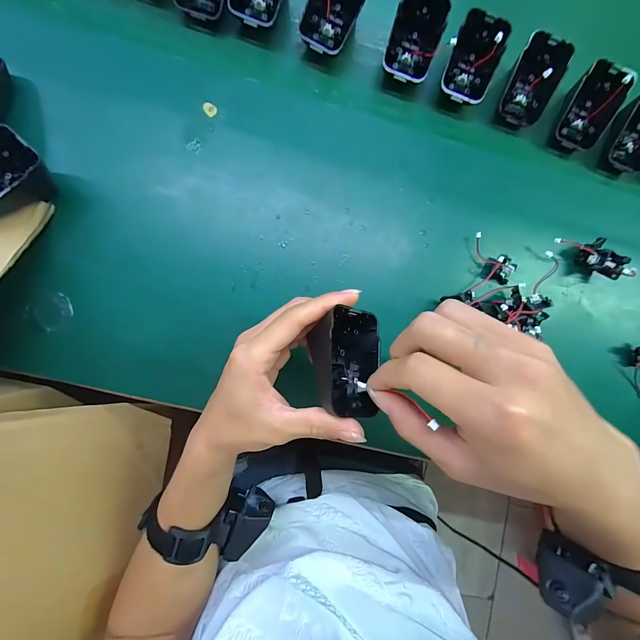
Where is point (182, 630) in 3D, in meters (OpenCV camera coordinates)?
(-0.123, 0.279, 0.293)

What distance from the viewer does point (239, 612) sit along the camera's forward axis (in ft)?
0.88

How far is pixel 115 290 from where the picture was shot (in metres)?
0.28

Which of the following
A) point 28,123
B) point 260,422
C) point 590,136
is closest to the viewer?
point 260,422

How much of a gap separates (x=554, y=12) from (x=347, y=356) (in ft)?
2.74

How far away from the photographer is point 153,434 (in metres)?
0.32

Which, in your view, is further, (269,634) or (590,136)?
(590,136)

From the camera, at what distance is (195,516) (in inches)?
10.29

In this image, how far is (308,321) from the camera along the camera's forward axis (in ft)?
0.69

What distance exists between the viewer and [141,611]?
27.8 centimetres

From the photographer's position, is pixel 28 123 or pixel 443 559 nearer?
pixel 28 123

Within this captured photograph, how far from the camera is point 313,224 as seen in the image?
295mm

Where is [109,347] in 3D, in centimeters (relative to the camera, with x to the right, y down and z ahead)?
(-18.7, 2.4, 29.0)

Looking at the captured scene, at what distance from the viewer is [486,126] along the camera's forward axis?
33.0 cm

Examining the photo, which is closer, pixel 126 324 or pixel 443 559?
pixel 126 324

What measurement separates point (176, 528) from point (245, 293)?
198 millimetres

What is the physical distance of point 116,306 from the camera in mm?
286

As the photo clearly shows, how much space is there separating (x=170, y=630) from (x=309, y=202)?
396 mm

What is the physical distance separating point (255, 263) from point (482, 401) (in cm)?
21.7

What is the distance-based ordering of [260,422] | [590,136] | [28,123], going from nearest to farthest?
[260,422] < [28,123] < [590,136]

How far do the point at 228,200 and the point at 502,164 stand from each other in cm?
27.4

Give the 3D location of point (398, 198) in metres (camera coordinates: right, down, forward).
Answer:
(0.073, -0.113, 0.303)

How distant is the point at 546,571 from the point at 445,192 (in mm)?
303
